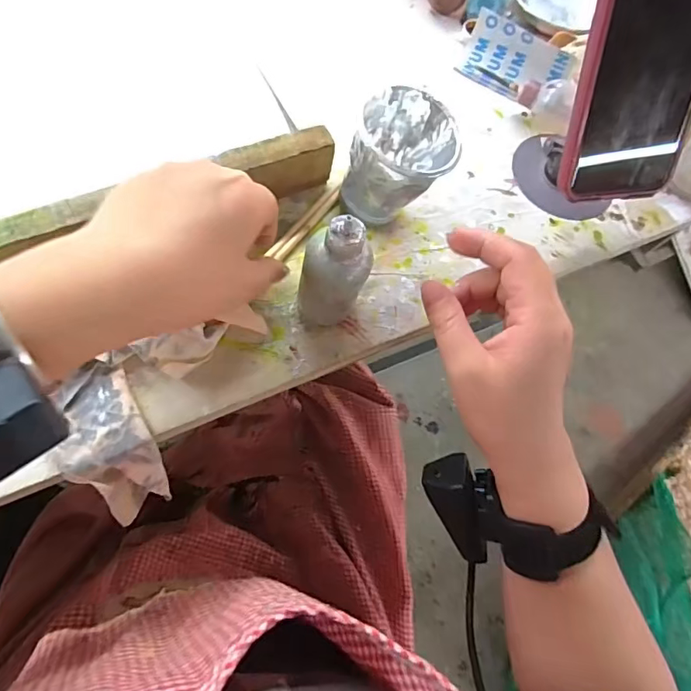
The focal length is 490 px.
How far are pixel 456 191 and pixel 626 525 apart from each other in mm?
1027

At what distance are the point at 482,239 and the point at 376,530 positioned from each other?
287 millimetres

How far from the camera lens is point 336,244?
0.770 feet

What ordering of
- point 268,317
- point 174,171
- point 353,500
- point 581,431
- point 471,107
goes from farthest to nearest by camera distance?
point 581,431
point 353,500
point 471,107
point 268,317
point 174,171

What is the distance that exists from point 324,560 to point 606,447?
1.031 meters

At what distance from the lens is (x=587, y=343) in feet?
4.410

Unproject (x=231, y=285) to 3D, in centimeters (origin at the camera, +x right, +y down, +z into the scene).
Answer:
(-5.6, -3.0, 23.7)

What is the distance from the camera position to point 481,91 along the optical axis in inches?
16.16

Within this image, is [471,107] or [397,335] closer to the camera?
[397,335]

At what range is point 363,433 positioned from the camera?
0.472 m

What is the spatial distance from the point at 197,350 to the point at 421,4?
392 millimetres

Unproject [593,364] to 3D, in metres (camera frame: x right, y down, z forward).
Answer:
(0.663, 0.045, 1.341)

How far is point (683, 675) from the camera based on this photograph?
38.56 inches

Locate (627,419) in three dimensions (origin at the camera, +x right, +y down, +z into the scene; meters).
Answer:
(0.728, 0.188, 1.312)

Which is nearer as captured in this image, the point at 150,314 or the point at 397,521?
the point at 150,314

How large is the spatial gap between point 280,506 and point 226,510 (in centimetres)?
5.6

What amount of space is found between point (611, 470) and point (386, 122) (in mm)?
1169

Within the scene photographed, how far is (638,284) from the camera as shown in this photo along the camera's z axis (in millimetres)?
1361

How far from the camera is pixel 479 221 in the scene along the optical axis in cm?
35.8

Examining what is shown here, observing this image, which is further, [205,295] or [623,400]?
[623,400]

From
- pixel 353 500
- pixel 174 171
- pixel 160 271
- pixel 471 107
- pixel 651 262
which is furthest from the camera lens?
pixel 651 262

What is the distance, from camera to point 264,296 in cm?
31.3

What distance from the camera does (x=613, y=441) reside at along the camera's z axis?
1216mm
